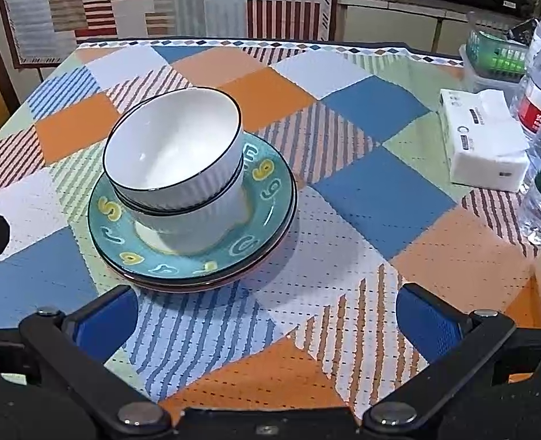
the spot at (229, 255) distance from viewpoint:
373 mm
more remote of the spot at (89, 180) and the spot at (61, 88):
the spot at (61, 88)
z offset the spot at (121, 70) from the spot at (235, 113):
330 mm
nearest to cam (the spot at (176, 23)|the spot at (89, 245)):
the spot at (89, 245)
